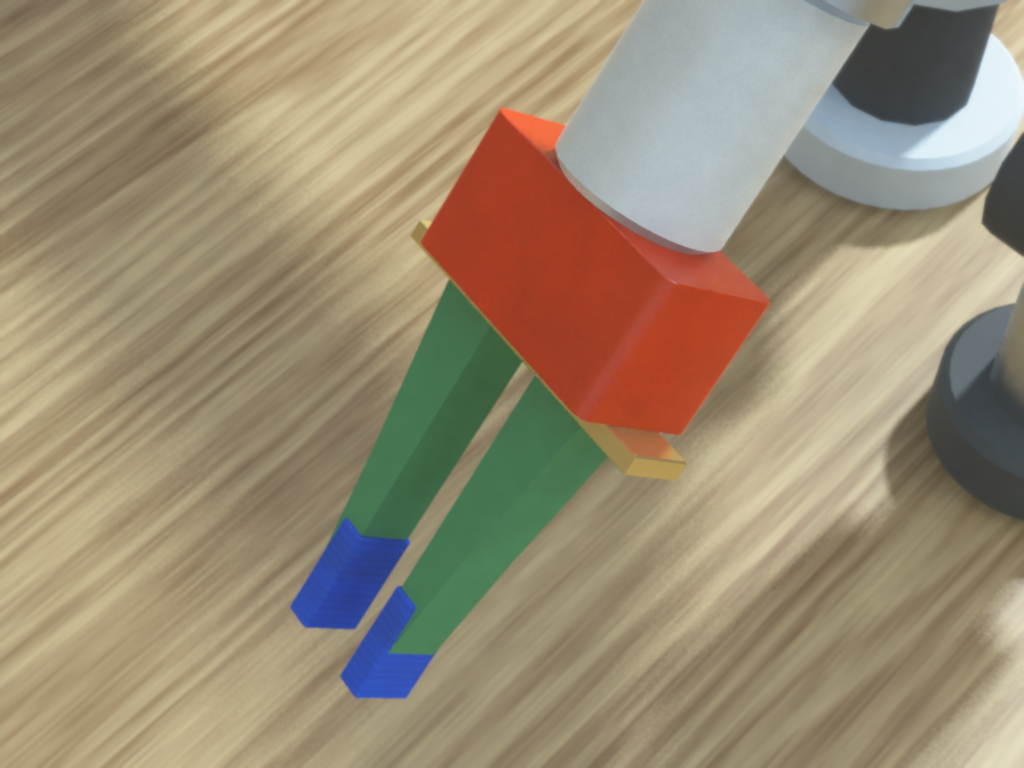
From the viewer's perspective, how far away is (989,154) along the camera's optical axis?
42.79 inches

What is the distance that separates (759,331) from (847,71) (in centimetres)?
13.6

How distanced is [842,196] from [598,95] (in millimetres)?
564

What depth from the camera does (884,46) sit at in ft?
3.47

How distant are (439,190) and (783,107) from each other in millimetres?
558

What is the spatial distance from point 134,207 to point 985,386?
39.5cm

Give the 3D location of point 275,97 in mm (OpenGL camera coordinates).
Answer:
(-115, 139, -1121)

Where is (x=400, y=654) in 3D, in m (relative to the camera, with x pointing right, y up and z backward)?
(-0.029, -0.071, -0.605)

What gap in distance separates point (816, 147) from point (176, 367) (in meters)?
0.32

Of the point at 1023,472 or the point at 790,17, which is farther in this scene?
the point at 1023,472

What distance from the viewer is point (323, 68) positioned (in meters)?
1.14

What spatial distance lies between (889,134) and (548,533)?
267mm

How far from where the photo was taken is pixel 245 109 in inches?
43.87

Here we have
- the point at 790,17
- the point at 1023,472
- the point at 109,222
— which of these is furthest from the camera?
the point at 109,222

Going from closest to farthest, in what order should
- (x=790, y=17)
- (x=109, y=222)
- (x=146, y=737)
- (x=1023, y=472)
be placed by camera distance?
1. (x=790, y=17)
2. (x=146, y=737)
3. (x=1023, y=472)
4. (x=109, y=222)

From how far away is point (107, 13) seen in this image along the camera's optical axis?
3.770ft

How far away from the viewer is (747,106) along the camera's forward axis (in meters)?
0.54

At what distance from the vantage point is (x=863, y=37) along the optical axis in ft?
3.49

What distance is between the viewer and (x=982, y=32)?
3.467 feet

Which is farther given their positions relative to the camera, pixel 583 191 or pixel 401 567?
pixel 401 567

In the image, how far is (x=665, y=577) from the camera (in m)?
0.96

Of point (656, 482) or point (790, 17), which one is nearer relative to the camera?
point (790, 17)

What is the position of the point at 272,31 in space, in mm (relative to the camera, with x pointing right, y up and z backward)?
(-119, 175, -1149)
